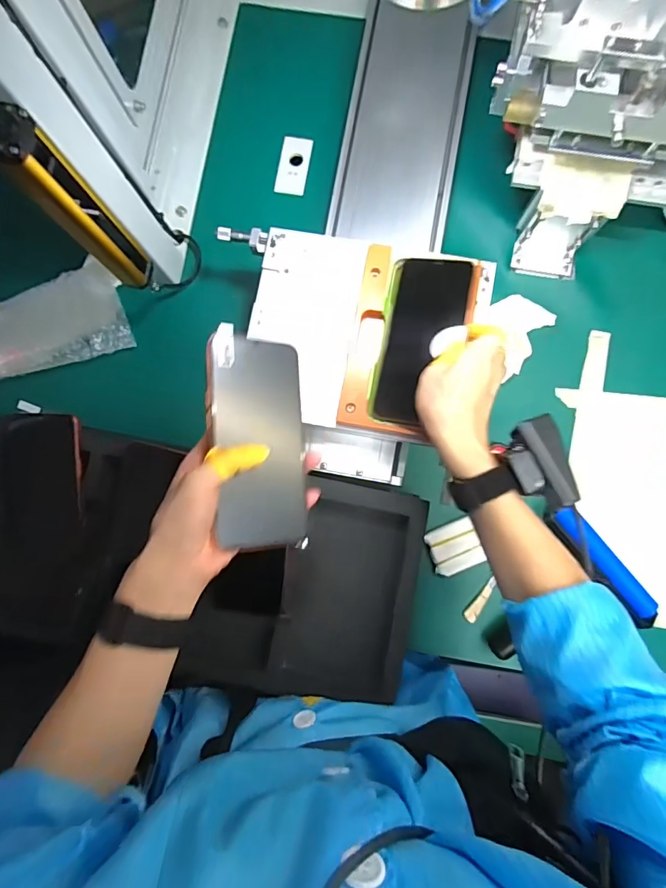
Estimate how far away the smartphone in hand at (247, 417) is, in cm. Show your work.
Opposite edges: (230, 324), (240, 550)
Physical size ≈ 17.5 cm
Apparent size = √((240 − 230)² + (550 − 324)²) = 226 px
Focal length ≈ 470 px
Distance = focal length × physical size ÷ apparent size = 470 × 17.5 ÷ 226 = 36.4 cm
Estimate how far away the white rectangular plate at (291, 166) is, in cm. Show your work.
Opposite edges: (299, 137), (287, 195)
Physical size ≈ 7.8 cm
Apparent size = √((299 − 287)² + (195 − 137)²) = 59 px
Distance = focal length × physical size ÷ apparent size = 470 × 7.8 ÷ 59 = 62.1 cm
